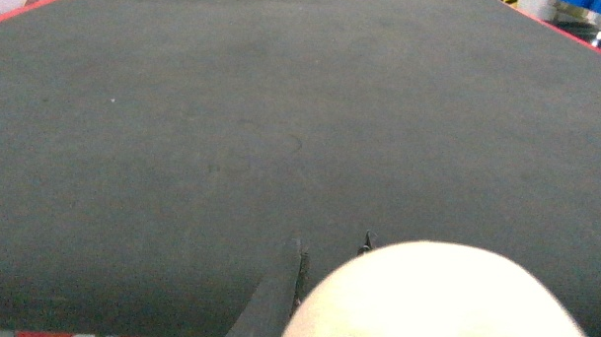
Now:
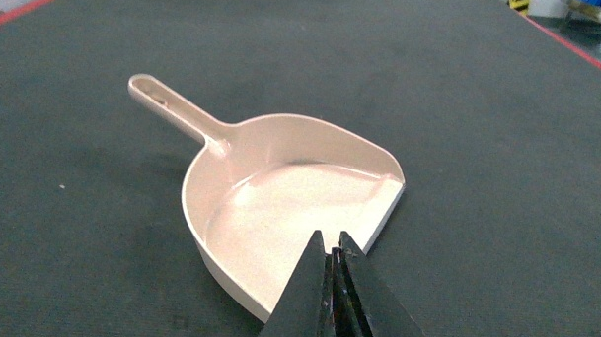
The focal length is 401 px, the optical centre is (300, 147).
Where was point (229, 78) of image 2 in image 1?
[238, 39]
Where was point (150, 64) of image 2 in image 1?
[170, 31]
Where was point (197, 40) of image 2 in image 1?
[209, 16]
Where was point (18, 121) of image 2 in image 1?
[69, 65]
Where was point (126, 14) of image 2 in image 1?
[145, 0]
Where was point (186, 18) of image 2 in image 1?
[197, 2]
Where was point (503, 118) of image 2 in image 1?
[472, 64]
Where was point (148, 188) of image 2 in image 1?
[180, 101]
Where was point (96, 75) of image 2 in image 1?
[126, 38]
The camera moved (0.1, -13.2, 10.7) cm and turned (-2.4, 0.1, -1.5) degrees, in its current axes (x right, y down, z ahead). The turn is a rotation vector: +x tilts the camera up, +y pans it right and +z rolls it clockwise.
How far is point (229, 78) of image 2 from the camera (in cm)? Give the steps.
Same point in image 1: (238, 39)
Lens distortion: small
Corrected for the turn = (238, 39) rotated by (2.4, -0.1, 1.5) degrees = (240, 19)
Parallax in y = 19 - 78 = -59 px
Pixels from centre = 19 - 147 = -128 px
Depth = (focal length · move down - pixels from centre · move ahead) / parallax = (401 · (-13.2) - (-128) · 10.7) / (-59) = (-5293.2 - (-1369.6)) / (-59) = -3923.6 / (-59) = 66.5 cm
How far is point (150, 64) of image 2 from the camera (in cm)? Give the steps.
Same point in image 1: (170, 31)
Lens distortion: small
Corrected for the turn = (170, 31) rotated by (2.4, -0.1, 1.5) degrees = (171, 9)
Parallax in y = 9 - 64 = -55 px
Pixels from centre = 9 - 147 = -138 px
Depth = (focal length · move down - pixels from centre · move ahead) / parallax = (401 · (-13.2) - (-138) · 10.7) / (-55) = (-5293.2 - (-1476.6)) / (-55) = -3816.6 / (-55) = 69.4 cm
